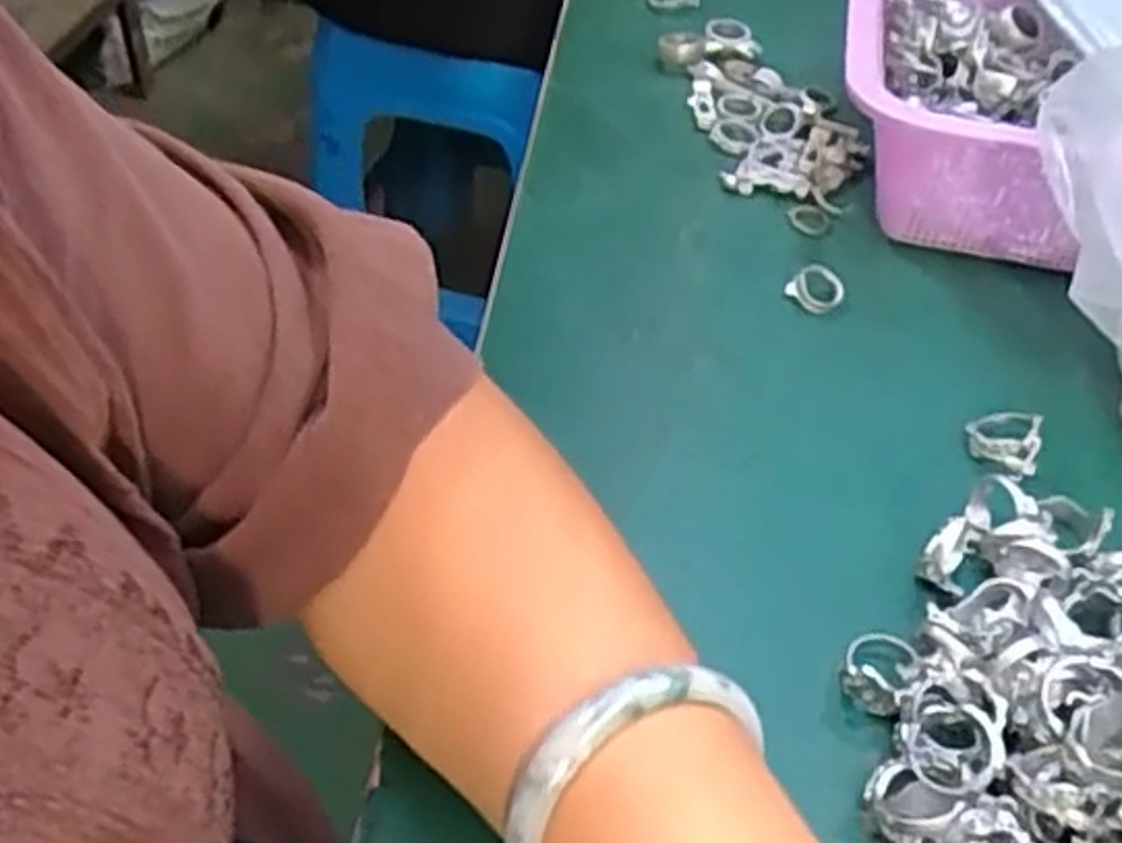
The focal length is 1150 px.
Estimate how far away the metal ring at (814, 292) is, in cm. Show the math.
Opposite edges: (797, 271), (837, 308)
Actual size ≈ 2.4 cm
Size in the image = √((837 - 797)² + (308 - 271)²) = 54 px
Distance = focal length × actual size / size in the image = 1150 × 2.4 / 54 = 51.1 cm
